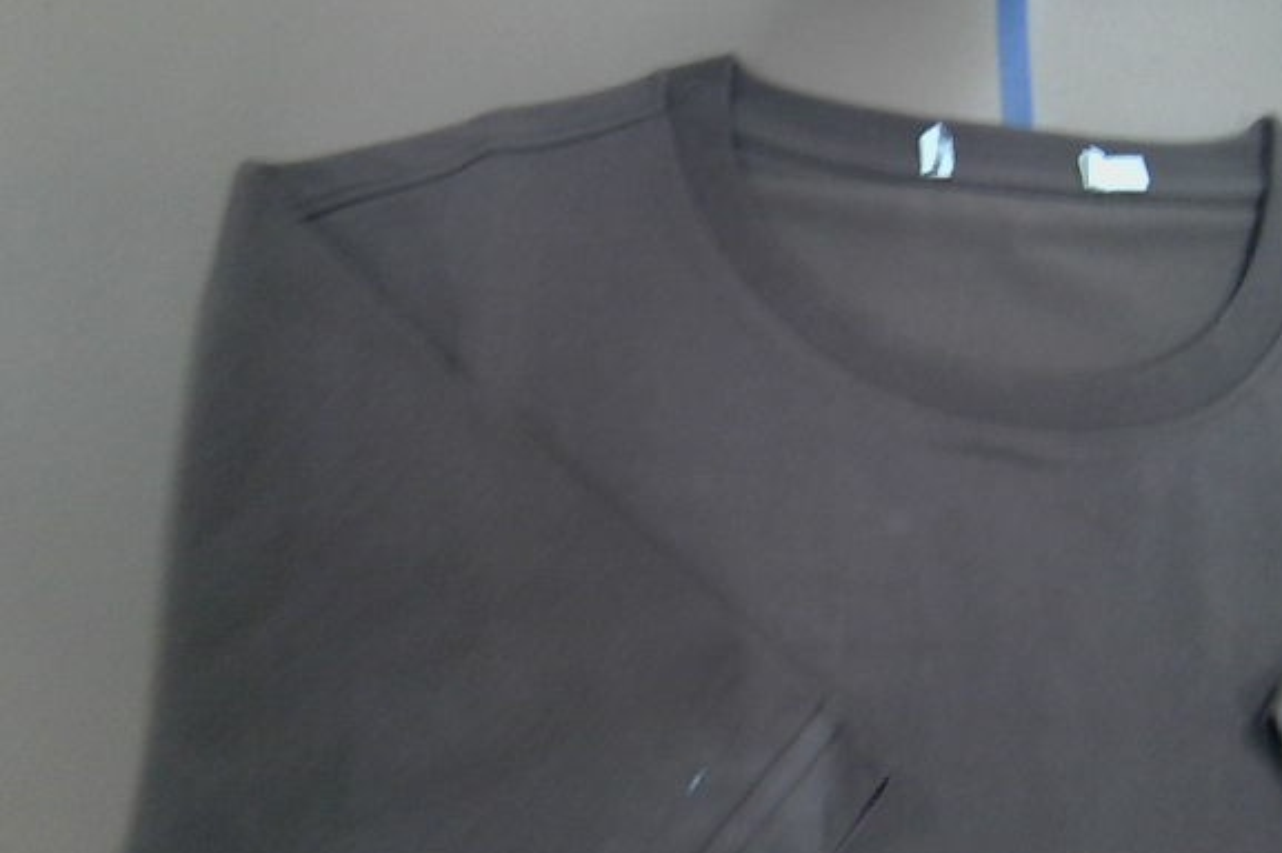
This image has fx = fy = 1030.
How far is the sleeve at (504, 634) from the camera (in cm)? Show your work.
Physical size ≈ 15.7 cm
Edge pixels: (170, 575), (829, 692)
Size in pixels = √((829 - 170)² + (692 - 575)²) = 669 px
Depth = focal length · physical size / size in pixels = 1030 · 15.7 / 669 = 24.2 cm
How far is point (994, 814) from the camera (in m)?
0.244
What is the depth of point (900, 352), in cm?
28.3
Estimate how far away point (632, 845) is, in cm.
23.2
